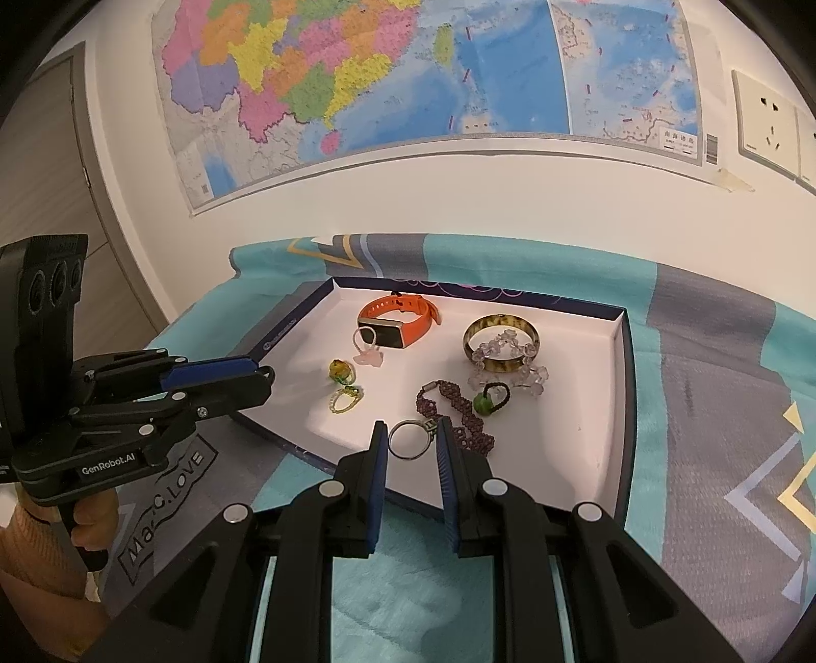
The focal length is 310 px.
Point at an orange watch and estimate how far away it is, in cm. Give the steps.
Position in the image: (392, 332)
Edges: (362, 336), (433, 304)
Size in pixels = √((433 − 362)² + (336 − 304)²) = 78 px
True size ≈ 7.0 cm
Depth = focal length × true size / size in pixels = 310 × 7.0 / 78 = 27.8 cm
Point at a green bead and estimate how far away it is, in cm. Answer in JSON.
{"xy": [483, 404], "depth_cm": 19.6}
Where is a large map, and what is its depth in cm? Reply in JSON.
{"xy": [236, 132], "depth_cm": 35.9}
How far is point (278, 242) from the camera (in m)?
0.468
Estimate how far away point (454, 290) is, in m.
0.277
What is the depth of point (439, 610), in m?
0.117
